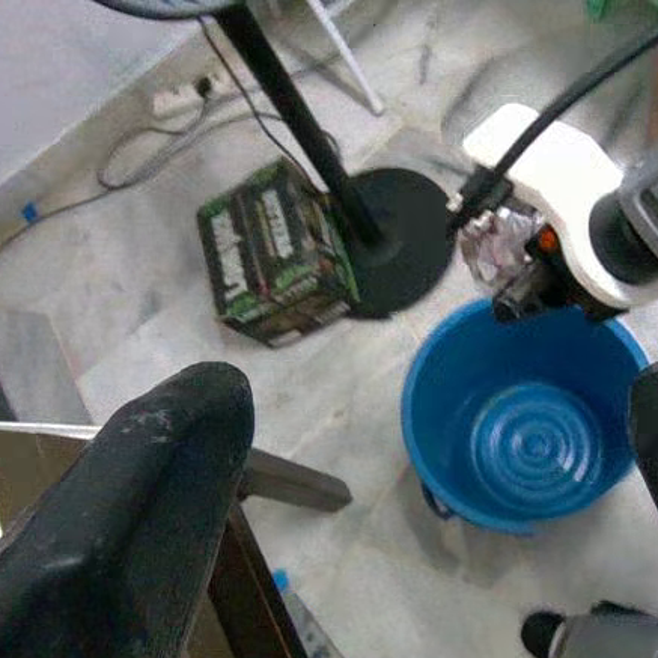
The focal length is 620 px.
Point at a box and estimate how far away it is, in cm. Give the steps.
Position in the image: (282, 277)
Endpoints: (236, 186), (309, 332)
Size in the image = √((309 − 236)² + (332 − 186)²) = 163 px
Actual size ≈ 25.5 cm
Distance = focal length × actual size ÷ size in the image = 620 × 25.5 ÷ 163 = 97.0 cm
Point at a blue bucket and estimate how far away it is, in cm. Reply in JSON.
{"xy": [512, 407], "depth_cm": 87.5}
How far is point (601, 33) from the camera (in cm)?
103.9
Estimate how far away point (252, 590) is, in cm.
48.7
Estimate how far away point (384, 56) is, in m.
1.15
